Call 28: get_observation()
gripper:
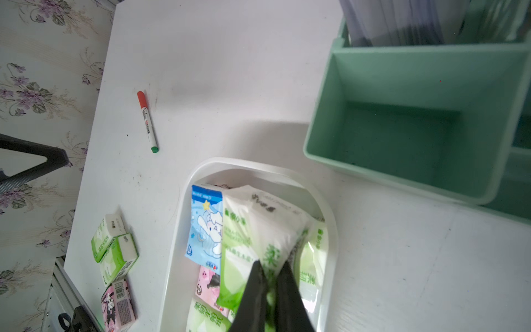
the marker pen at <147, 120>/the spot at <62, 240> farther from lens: The spot at <62, 240>.
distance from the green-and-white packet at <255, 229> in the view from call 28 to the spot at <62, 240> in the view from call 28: 75.8 cm.
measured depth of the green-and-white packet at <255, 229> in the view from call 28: 8.8 cm.
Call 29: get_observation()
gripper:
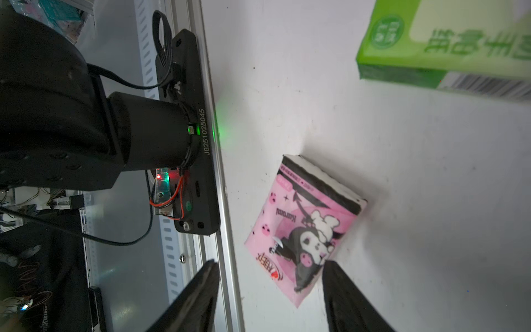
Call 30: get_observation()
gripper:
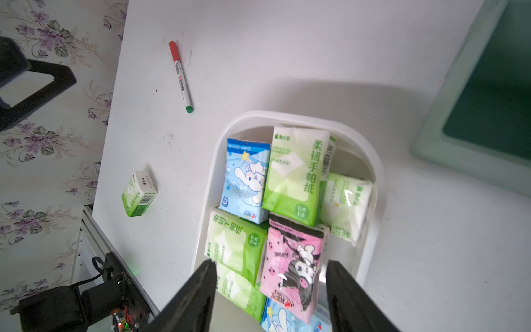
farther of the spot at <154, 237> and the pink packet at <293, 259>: The spot at <154, 237>.
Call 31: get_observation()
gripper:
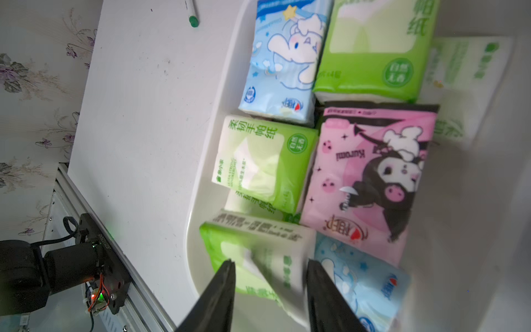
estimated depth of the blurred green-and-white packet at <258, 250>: 9.3 cm.
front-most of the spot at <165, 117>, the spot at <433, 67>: The spot at <433, 67>.
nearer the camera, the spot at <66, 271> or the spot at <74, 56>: The spot at <66, 271>.
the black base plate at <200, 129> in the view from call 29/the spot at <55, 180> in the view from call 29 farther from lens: The black base plate at <200, 129> in the view from call 29.
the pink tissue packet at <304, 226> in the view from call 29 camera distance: 10.7 cm.
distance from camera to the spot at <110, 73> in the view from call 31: 36.1 cm.
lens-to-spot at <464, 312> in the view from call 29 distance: 9.1 cm.
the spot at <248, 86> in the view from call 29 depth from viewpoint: 15.9 cm.
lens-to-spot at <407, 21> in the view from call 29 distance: 7.6 cm.
